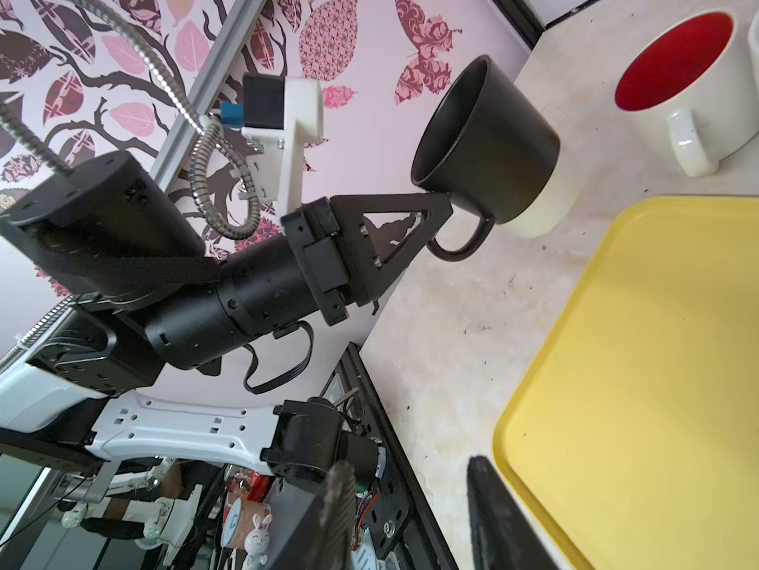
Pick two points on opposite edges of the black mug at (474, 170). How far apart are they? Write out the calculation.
Actual span ≈ 10.3 cm
Edge pixels: (430, 120), (516, 216)
Apparent span = √((516 - 430)² + (216 - 120)²) = 129 px
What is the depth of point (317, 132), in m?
0.213
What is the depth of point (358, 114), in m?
0.644
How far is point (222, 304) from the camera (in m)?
0.208
